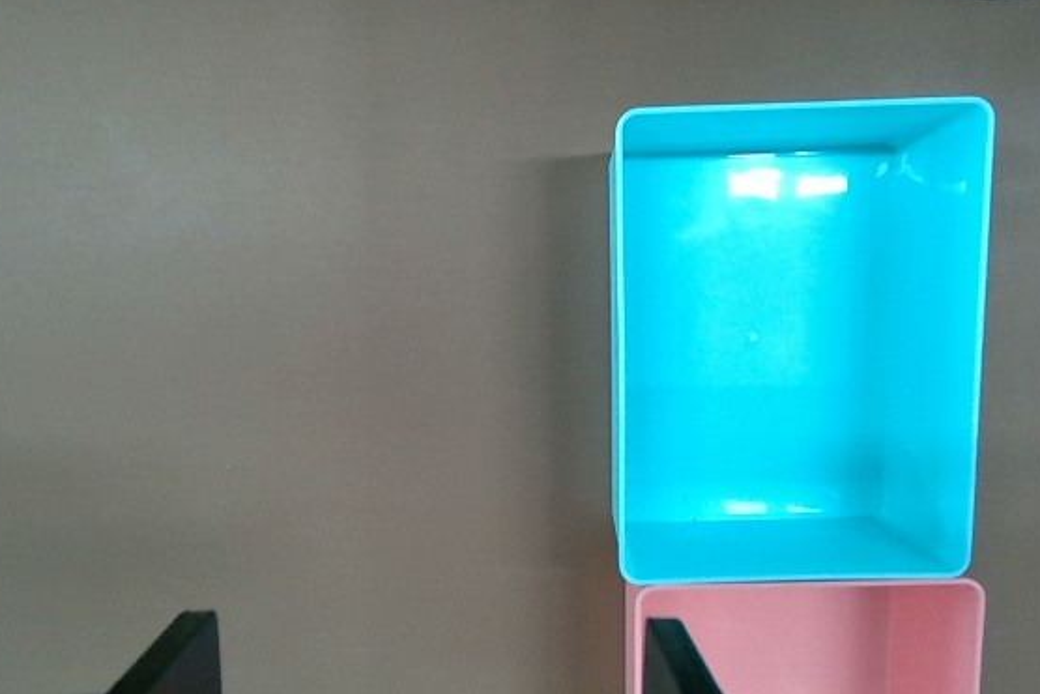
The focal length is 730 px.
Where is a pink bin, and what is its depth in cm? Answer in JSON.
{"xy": [874, 661], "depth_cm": 59.6}
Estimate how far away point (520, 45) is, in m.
0.554
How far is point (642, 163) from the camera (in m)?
0.561
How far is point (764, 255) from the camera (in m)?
0.564
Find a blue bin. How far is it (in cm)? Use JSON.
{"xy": [799, 245], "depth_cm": 56.2}
